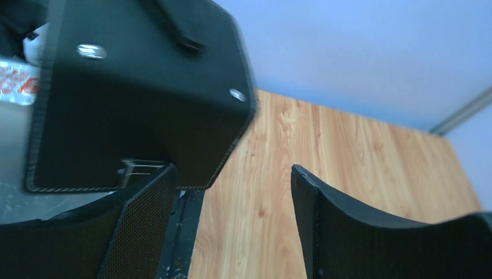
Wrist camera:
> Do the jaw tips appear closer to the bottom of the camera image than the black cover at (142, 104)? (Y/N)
Y.
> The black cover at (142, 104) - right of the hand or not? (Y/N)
N.
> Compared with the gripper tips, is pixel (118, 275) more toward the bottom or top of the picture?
Bottom.
